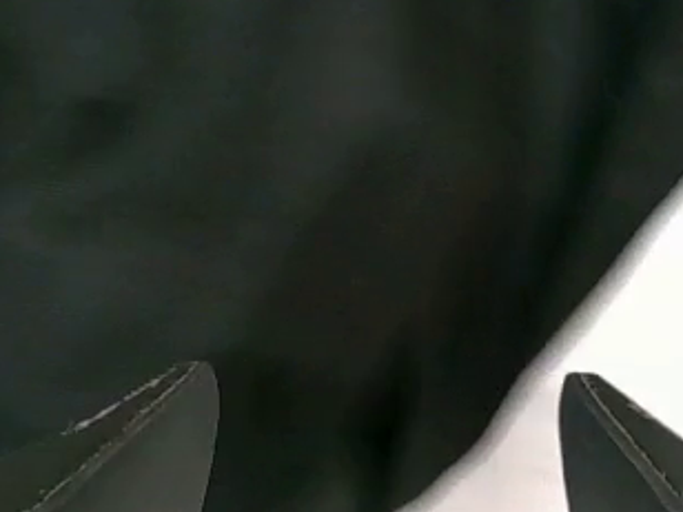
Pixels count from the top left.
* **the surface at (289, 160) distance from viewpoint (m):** 0.26
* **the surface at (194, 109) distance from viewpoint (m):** 0.27
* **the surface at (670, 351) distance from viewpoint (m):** 0.28
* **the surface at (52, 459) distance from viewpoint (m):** 0.10
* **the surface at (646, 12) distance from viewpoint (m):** 0.24
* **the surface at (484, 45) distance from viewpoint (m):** 0.25
